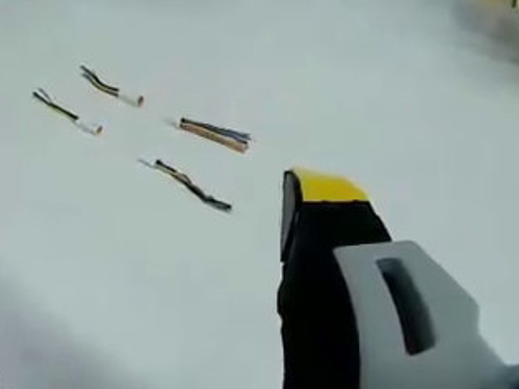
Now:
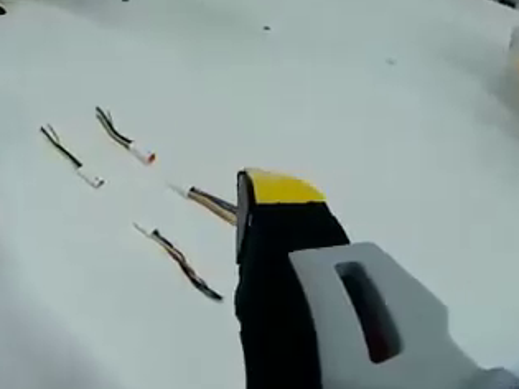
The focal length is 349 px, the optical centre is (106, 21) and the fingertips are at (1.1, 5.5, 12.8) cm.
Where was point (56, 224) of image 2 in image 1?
[66, 172]
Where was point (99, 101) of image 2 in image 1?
[82, 60]
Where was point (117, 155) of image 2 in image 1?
[108, 104]
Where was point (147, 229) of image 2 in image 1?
[150, 161]
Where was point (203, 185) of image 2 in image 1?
[192, 116]
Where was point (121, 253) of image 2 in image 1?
[126, 184]
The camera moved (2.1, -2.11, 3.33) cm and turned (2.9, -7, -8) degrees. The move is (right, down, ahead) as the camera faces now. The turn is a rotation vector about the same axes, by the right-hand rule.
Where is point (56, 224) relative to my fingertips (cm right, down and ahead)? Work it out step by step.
Match in image 1: (66, 172)
Lens distortion: too large to triangulate
Depth by eye ~ 24.2 cm
Right of the camera ~ -4.0 cm
Down from the camera ~ 16.2 cm
From the fingertips = (right, down, depth) - fingertips = (-4.0, 16.2, 24.2) - (1.1, 5.5, 12.8) = (-5.1, 10.7, 11.4) cm
Between the fingers? no
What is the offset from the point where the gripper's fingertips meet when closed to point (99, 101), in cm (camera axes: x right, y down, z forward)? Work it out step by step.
Match in image 1: (82, 60)
Lens distortion: small
With the camera's turn undone = (82, 60) rotated by (-2.9, 7, 8) degrees = (118, 77)
Parallax in y = 77 - 101 = -24 px
Pixels from centre = 77 - 21 = 56 px
Depth = (focal length * move down - pixels from centre * move ahead) / parallax = (349 * (-2.11) - 56 * 3.33) / (-24) = (-736.39 - 186.48) / (-24) = -922.87 / (-24) = 38.5 cm
Right of the camera ~ -0.8 cm
Down from the camera ~ 9.0 cm
From the fingertips = (right, down, depth) - fingertips = (-0.8, 9.0, 38.5) - (1.1, 5.5, 12.8) = (-1.9, 3.5, 25.7) cm
Between the fingers? no
